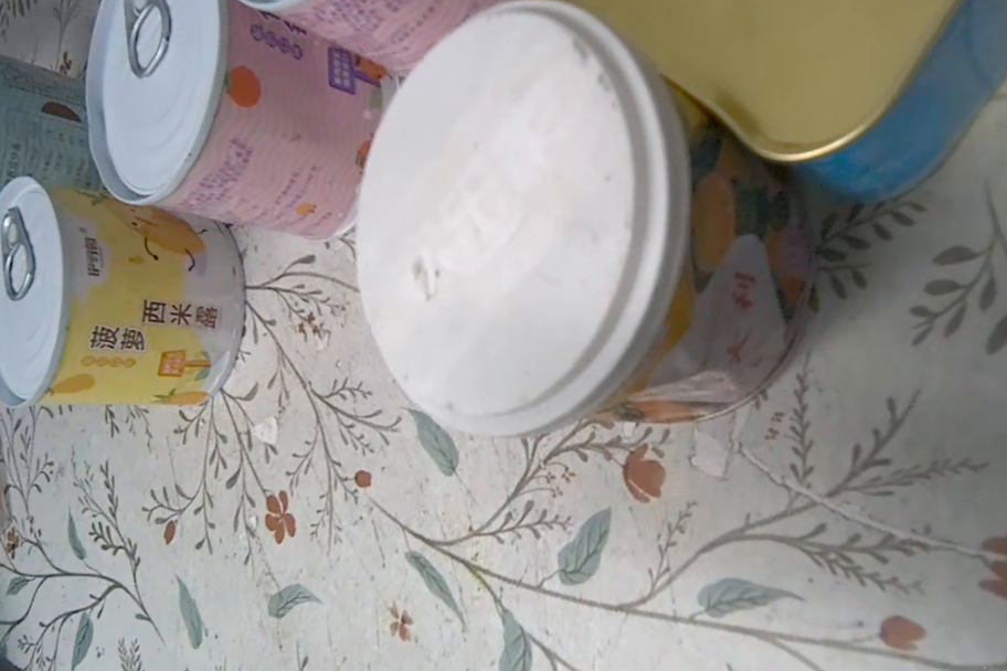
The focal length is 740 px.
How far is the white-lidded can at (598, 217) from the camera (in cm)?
11.6
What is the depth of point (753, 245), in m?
0.136
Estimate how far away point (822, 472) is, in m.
0.161
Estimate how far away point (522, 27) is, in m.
0.115
